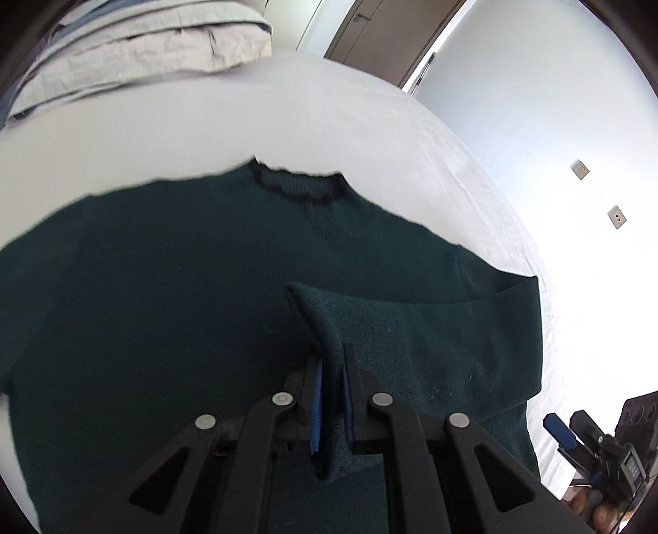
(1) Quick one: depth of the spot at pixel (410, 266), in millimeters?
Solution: 227 mm
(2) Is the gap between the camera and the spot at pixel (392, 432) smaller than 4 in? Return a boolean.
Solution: True
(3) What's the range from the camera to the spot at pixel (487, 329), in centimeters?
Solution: 21.1 cm
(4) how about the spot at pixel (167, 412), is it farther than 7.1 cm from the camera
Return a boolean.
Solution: True
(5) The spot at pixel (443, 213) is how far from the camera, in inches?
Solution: 12.5 in
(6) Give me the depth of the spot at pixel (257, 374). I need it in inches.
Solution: 5.6 in
